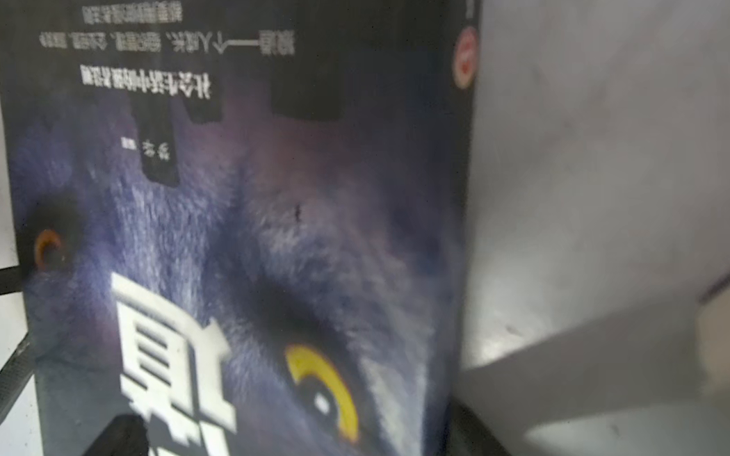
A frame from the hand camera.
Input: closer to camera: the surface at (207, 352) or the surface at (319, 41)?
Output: The surface at (319, 41).
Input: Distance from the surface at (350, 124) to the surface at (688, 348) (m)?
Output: 0.058 m.
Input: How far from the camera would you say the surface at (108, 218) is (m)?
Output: 0.119 m.
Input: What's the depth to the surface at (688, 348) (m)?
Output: 0.079 m.
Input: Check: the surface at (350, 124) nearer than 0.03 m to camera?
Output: No.
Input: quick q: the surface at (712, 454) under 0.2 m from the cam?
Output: Yes.
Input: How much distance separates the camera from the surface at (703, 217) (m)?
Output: 0.071 m.
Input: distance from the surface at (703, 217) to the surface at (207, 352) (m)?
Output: 0.098 m.
